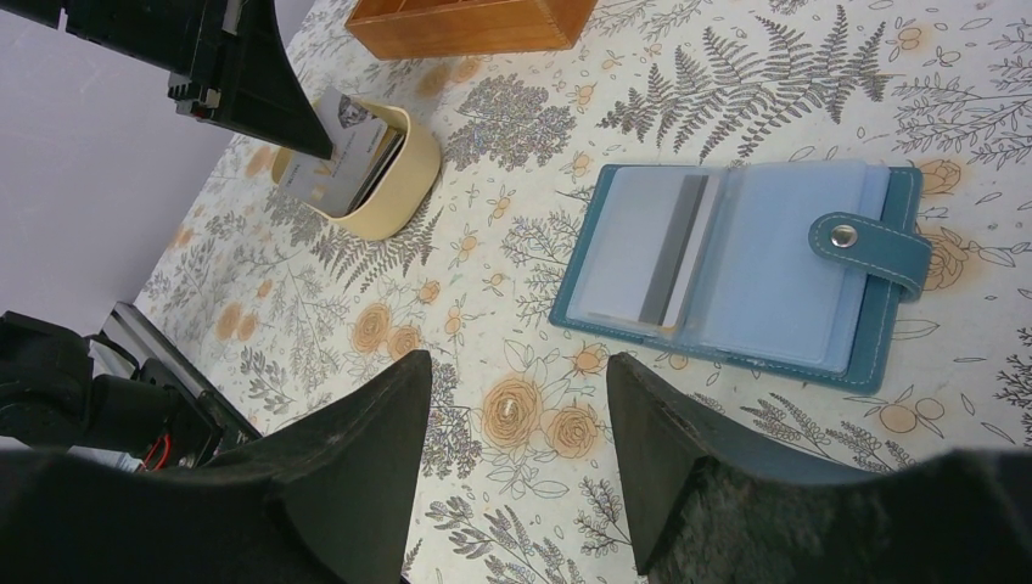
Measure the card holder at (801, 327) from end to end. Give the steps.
Actual span ≈ 16.5 cm
Opposite edges: (586, 215), (920, 288)
Span in the image = √((920 − 586)² + (288 − 215)²) = 342 px
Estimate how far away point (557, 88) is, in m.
0.380
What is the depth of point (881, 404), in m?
0.204
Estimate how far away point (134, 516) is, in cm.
4.1
